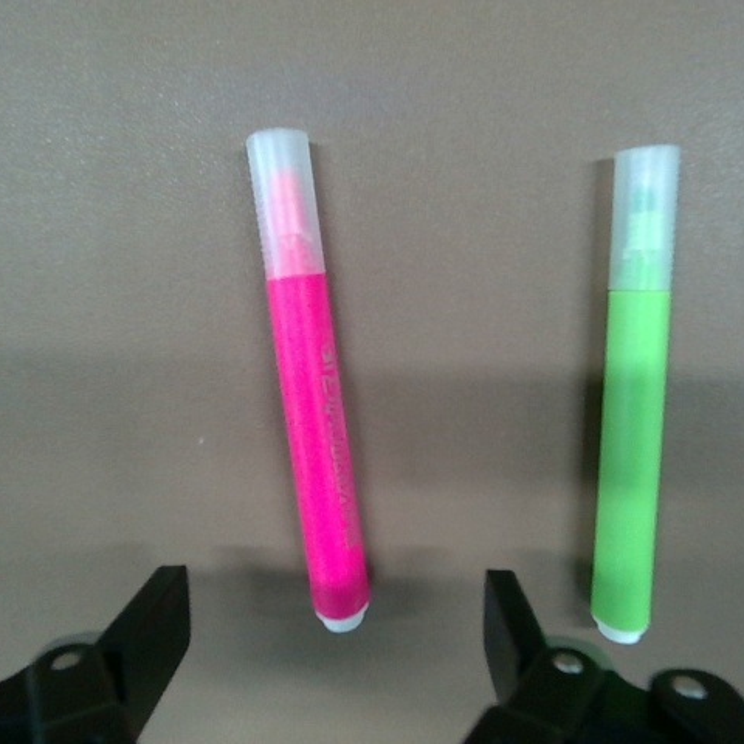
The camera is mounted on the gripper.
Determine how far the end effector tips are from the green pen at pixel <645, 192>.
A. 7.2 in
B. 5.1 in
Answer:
B
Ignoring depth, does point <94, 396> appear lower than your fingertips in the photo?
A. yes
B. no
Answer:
B
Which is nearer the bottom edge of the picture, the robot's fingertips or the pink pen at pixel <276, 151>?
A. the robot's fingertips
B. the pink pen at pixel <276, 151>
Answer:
A
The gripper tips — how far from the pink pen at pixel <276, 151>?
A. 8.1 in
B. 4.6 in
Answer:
B
